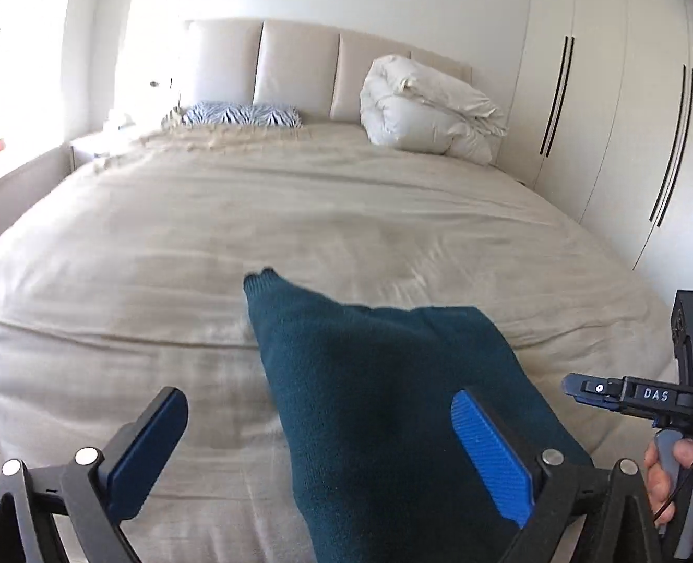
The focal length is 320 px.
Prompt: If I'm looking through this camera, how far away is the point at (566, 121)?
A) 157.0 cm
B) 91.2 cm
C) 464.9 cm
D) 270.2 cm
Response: A) 157.0 cm

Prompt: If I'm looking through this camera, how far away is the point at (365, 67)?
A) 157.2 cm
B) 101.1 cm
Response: A) 157.2 cm

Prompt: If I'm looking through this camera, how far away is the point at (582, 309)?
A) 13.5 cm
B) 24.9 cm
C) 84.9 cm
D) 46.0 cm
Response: D) 46.0 cm

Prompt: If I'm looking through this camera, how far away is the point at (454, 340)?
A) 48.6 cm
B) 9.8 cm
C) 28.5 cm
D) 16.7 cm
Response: C) 28.5 cm

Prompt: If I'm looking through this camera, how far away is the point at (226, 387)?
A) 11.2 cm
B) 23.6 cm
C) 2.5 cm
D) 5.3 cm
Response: B) 23.6 cm

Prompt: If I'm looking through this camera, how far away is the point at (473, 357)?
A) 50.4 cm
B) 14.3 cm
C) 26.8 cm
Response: C) 26.8 cm

